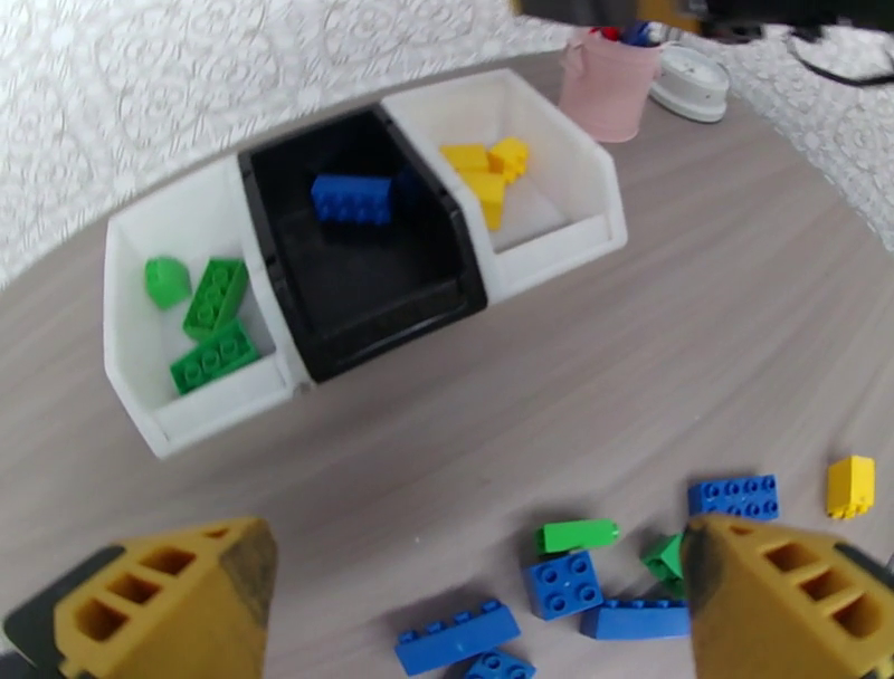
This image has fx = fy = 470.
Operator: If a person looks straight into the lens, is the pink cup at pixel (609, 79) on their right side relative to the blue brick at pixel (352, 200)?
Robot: no
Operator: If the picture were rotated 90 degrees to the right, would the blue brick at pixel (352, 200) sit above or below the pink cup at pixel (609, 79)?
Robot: above
